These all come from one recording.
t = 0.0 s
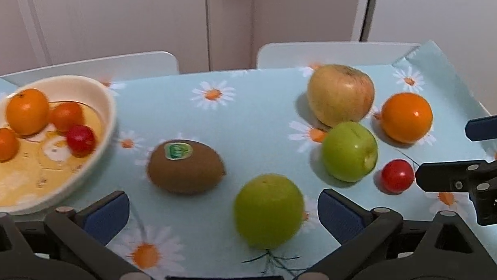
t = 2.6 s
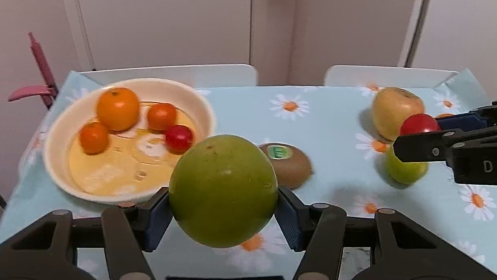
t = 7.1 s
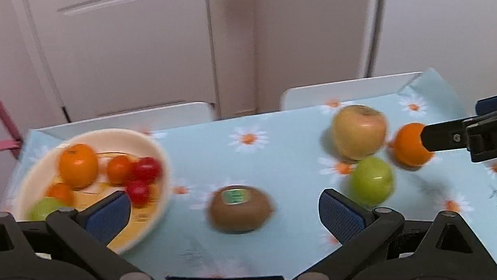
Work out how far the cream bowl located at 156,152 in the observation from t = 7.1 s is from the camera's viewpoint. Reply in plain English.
The distance between the lens and the cream bowl located at 156,152 in the observation from t = 7.1 s is 13.9 inches.

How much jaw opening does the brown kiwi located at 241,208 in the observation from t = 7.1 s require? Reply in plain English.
The breadth of the brown kiwi located at 241,208 in the observation from t = 7.1 s is about 1.9 inches.

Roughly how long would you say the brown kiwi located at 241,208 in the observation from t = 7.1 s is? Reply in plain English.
Tip to tip, the brown kiwi located at 241,208 in the observation from t = 7.1 s measures about 2.7 inches.

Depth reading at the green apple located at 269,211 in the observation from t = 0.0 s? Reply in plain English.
The distance from the camera to the green apple located at 269,211 in the observation from t = 0.0 s is 7.6 inches.

